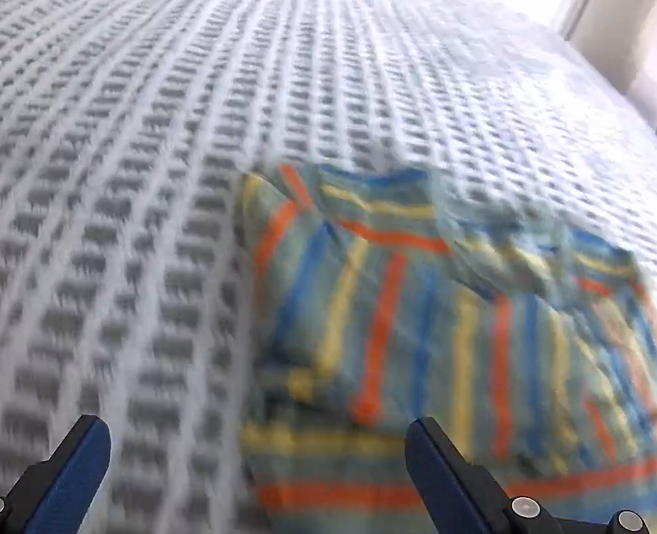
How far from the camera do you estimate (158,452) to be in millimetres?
150

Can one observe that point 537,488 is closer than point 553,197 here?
Yes

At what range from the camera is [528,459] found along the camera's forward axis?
19.3cm

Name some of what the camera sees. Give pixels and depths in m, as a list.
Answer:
- sweater (461, 374): 0.216 m

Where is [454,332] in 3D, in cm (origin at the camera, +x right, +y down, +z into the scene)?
(7.6, 3.7, 23.4)

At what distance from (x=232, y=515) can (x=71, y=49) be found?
0.43 m

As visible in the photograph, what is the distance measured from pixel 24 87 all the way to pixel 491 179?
43.6 cm

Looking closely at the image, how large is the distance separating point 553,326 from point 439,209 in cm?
12.1

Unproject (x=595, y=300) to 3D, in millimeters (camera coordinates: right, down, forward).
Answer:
(236, 21, 303)

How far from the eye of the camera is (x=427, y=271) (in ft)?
0.85

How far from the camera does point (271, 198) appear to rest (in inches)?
10.28

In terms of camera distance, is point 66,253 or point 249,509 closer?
point 249,509

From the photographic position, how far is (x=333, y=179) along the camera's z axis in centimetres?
29.1

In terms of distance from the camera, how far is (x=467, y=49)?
25.72 inches

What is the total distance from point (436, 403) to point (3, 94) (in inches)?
16.08

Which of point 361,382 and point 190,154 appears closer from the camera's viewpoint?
point 361,382

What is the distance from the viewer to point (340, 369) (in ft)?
0.65

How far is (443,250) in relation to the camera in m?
0.28
